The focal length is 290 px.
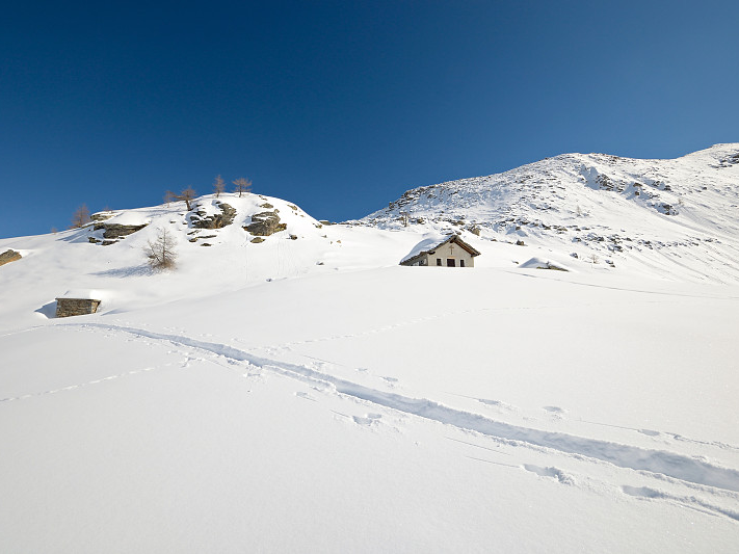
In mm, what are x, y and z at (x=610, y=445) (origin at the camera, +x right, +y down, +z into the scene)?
(2493, 1743, 3091)

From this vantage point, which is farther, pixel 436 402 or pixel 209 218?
pixel 209 218

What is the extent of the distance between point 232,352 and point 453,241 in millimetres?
26704

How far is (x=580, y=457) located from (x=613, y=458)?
0.31 meters

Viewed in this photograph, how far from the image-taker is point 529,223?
5761cm

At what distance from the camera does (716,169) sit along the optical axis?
76546 mm

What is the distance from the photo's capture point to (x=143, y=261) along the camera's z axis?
2849cm

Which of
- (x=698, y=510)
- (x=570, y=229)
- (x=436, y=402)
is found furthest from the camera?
(x=570, y=229)

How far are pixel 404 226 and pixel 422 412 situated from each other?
190 ft

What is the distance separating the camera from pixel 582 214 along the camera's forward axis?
60254 millimetres

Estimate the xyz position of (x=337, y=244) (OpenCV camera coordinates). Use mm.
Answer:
(-4053, -4023, 36181)

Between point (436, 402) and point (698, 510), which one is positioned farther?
point (436, 402)

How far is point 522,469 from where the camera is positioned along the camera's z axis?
9.44ft

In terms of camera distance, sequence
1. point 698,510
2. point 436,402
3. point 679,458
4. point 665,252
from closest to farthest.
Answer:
point 698,510 < point 679,458 < point 436,402 < point 665,252

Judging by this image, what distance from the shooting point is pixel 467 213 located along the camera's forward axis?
72.3 meters

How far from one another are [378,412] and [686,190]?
92504mm

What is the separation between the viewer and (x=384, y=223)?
6937 cm

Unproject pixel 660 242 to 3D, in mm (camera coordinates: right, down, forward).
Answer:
(42210, -4997, 43539)

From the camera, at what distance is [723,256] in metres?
37.9

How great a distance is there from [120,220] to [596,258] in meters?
58.3

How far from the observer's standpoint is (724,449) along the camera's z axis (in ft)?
9.51

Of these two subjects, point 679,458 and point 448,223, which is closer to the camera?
point 679,458

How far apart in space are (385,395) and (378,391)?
0.52 feet
